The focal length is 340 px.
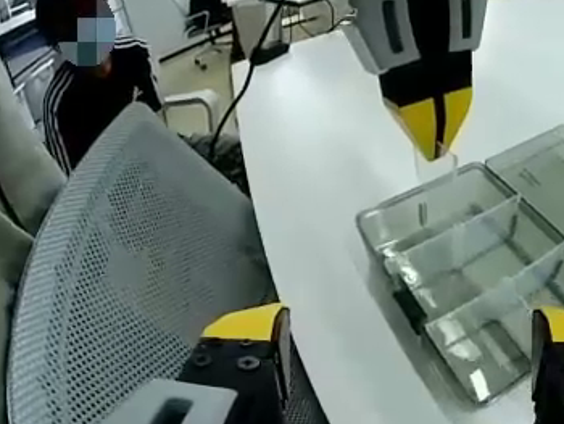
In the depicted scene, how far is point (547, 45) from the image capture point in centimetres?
43.4

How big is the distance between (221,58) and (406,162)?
3.636 metres

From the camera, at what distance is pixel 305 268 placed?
0.293 meters

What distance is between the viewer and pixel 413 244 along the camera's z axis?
268mm

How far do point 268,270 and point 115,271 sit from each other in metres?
0.163

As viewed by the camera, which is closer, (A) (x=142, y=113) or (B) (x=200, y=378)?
(B) (x=200, y=378)

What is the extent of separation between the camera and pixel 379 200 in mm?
316

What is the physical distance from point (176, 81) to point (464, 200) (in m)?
3.688

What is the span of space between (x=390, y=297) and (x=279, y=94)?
0.417m

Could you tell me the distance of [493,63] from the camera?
0.435 meters

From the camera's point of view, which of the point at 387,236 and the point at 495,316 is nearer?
the point at 495,316

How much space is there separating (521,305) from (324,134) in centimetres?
31.0

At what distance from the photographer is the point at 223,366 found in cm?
8.6

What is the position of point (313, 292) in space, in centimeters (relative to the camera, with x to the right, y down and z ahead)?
(2.3, 6.6, 27.4)

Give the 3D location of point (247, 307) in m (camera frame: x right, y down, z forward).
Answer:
(-0.035, 0.086, 0.303)

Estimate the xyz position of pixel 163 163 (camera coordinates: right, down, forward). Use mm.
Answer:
(-114, -40, 306)

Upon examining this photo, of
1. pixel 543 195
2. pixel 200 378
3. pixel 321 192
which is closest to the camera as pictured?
pixel 200 378

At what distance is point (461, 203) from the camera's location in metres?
0.261

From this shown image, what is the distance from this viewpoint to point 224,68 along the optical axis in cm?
321.2

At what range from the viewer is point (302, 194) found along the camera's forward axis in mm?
360

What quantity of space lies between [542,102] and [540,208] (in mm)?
226

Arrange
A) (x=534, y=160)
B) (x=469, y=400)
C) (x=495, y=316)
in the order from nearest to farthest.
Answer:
(x=469, y=400) < (x=495, y=316) < (x=534, y=160)

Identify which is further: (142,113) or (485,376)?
(142,113)
